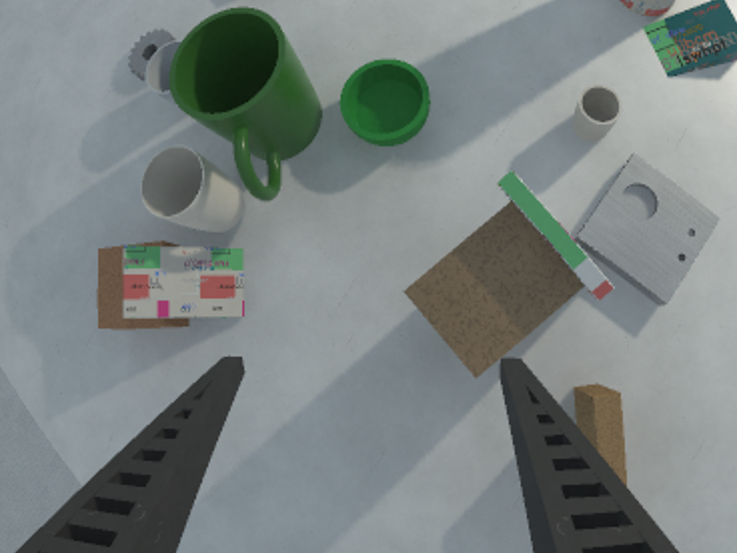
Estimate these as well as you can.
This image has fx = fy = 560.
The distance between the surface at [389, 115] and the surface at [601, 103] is 6.1 in.
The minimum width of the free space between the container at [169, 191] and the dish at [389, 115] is 3.7 in.
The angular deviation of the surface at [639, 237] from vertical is 90°.
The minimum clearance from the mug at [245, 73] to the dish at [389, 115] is 0.7 in.
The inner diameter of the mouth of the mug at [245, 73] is 2.8 in.
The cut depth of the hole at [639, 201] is 0.2 in.
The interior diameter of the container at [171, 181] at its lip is 1.9 in.
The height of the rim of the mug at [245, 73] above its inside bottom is 3.8 in.
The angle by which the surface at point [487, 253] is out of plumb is 90°.
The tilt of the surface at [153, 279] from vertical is 51°.
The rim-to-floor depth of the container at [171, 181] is 2.7 in.
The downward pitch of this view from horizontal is 77°.
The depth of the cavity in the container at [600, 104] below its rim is 1.3 in.
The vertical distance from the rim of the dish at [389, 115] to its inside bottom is 0.8 in.
